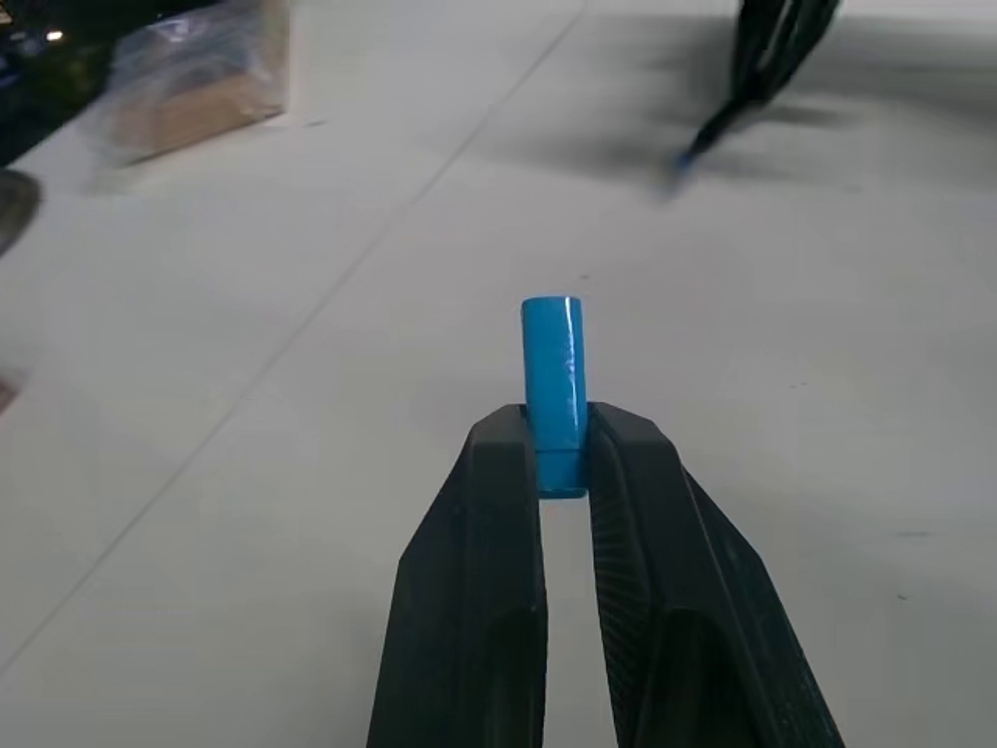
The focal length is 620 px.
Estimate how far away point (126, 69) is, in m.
0.46
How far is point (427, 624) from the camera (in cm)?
6.0
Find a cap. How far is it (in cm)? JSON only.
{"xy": [552, 384], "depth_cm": 9.7}
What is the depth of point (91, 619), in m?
0.23
